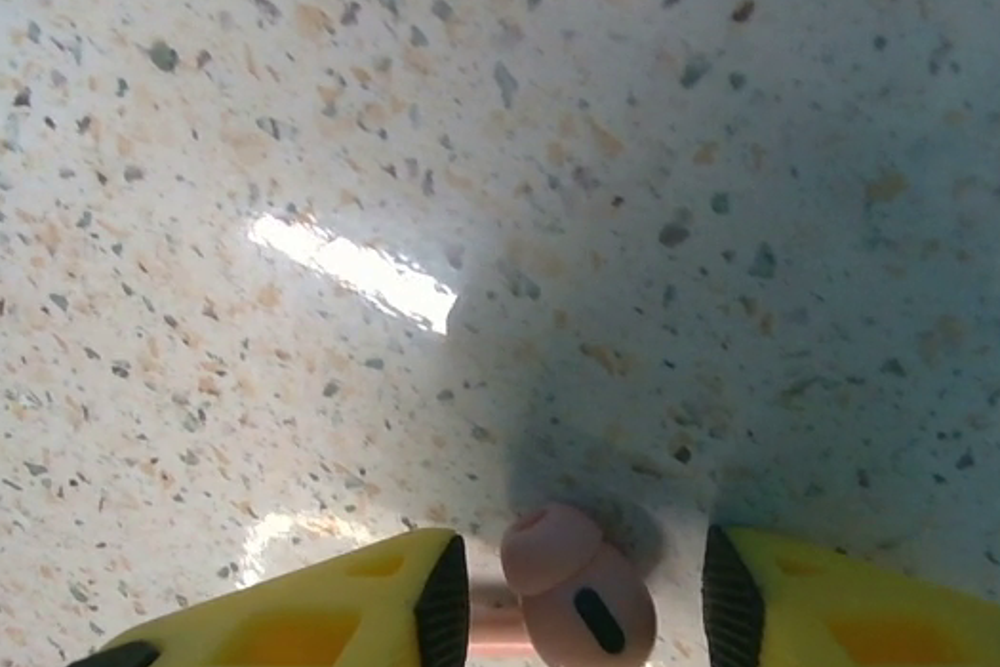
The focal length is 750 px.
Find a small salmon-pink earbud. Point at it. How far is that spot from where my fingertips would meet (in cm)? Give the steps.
Where the fingertips would meet: at (585, 564), depth ≈ 9.3 cm
Small salmon-pink earbud: at (585, 614), depth ≈ 8.5 cm
Ahead = object depth - fingertip depth = 8.5 - 9.3 = -0.8 cm
Right of the fingertips ≈ 0.0 cm
Down from the fingertips ≈ 0.3 cm
Total distance = √(ahead² + right² + down²) = √((-0.8)² + 0.0² + 0.3²) = 0.9 cm
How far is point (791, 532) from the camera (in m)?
0.089
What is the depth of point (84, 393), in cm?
10.9
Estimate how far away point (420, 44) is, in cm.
7.8
